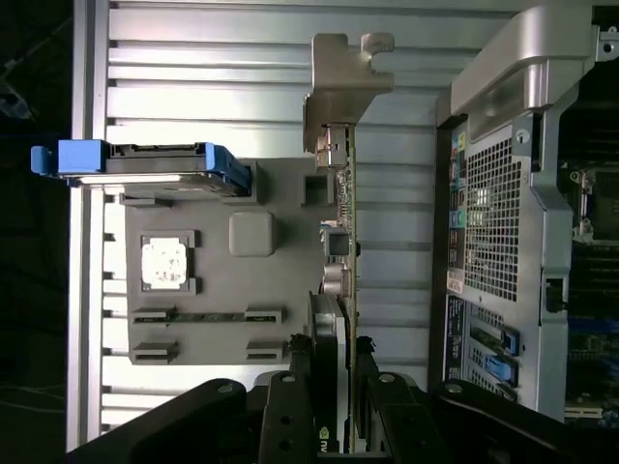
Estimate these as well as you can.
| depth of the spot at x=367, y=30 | 38 centimeters |
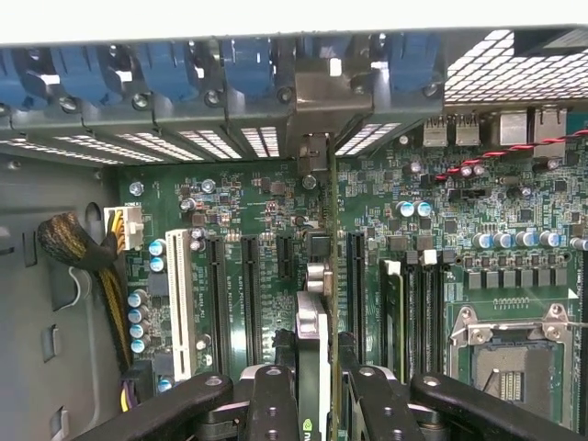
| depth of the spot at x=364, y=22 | 6 centimeters |
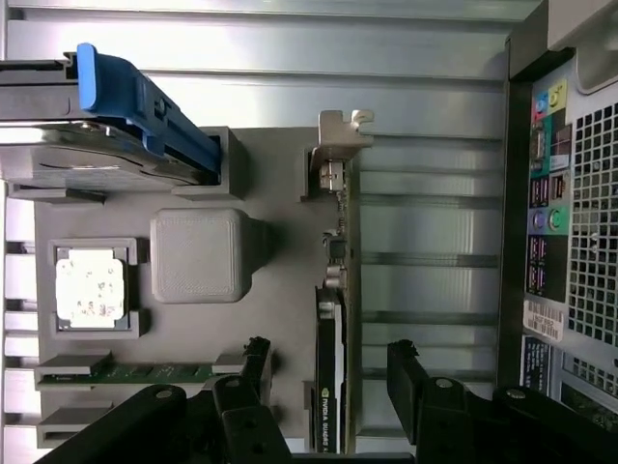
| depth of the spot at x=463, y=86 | 25 centimeters |
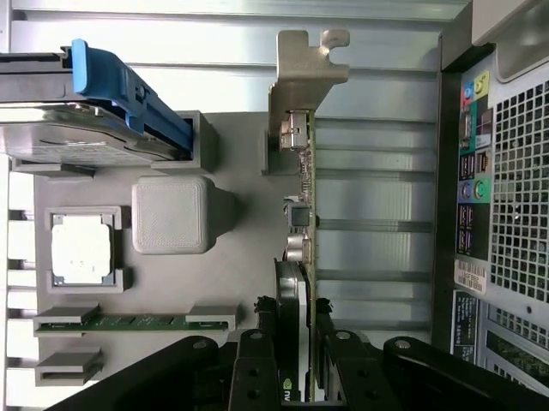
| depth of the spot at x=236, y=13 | 26 centimeters |
